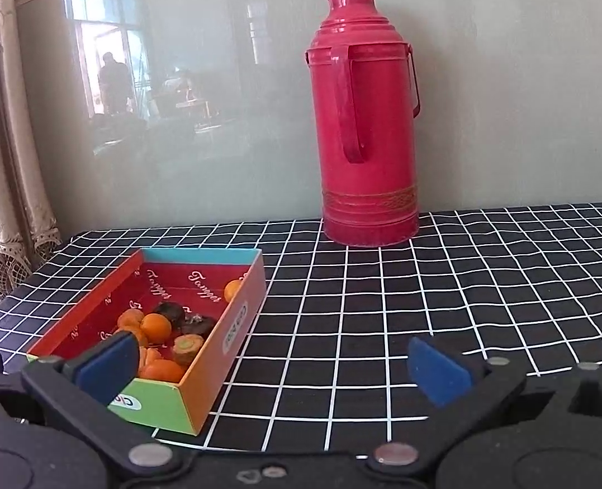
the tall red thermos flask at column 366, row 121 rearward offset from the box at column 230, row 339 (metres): 0.145
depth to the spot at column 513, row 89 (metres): 0.596
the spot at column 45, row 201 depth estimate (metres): 0.711
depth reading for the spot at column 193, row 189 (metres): 0.732
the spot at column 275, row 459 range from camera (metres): 0.057
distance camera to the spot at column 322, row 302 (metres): 0.460
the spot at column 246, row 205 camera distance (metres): 0.731
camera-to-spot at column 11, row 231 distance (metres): 0.654
